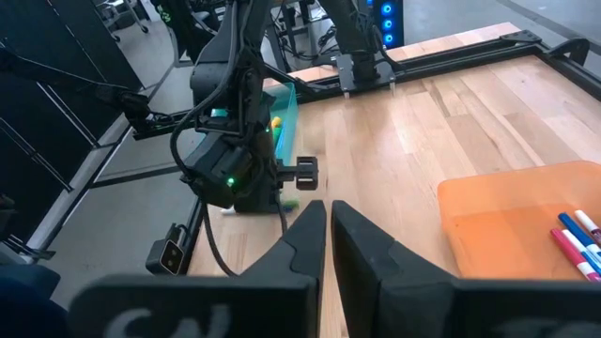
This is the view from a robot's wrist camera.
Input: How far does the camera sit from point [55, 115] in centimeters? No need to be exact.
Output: 247 cm
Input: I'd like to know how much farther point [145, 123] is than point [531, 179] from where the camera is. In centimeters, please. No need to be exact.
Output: 44 cm
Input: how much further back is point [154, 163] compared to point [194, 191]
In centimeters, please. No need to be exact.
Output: 203 cm
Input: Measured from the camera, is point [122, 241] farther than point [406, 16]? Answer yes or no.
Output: no
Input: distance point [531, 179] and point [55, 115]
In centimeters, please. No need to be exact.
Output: 312 cm
